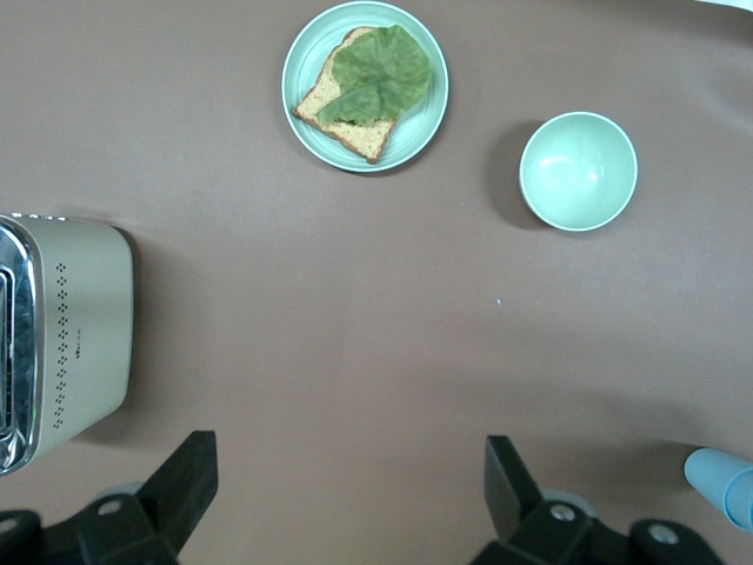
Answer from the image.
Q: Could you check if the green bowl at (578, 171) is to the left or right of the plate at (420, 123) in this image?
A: right
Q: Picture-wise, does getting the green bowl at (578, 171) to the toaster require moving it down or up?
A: down
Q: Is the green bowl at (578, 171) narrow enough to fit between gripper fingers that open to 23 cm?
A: yes
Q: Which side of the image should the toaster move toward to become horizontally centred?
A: right
